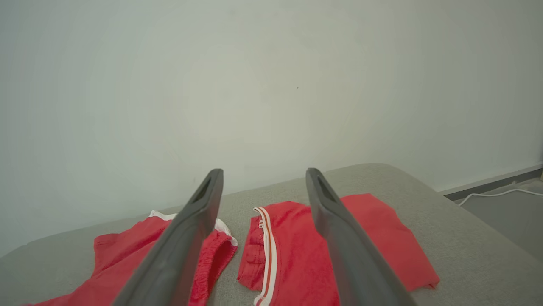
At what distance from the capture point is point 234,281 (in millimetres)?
268

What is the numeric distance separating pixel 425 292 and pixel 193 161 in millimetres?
598

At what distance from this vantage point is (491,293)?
0.667ft

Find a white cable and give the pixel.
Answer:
(499, 194)

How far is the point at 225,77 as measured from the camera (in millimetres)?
569

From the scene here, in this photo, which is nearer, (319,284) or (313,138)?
(319,284)

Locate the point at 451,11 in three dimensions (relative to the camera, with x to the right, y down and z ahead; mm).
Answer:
(498, -395, 551)

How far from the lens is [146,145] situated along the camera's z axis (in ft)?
2.011

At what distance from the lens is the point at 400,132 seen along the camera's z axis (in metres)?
0.658

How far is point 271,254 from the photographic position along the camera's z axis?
0.273 metres

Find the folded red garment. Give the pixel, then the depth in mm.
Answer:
[297,250], 269 mm

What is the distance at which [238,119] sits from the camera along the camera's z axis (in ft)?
1.990

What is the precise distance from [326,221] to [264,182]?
60.7 centimetres

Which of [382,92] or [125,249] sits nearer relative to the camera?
[125,249]

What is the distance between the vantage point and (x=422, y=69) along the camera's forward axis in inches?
23.48

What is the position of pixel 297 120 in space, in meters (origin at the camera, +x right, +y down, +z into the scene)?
(0.075, -0.095, 0.619)

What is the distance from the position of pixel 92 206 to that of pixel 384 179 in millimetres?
861

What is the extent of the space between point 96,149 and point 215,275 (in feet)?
1.906

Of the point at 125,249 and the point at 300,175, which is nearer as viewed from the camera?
the point at 125,249
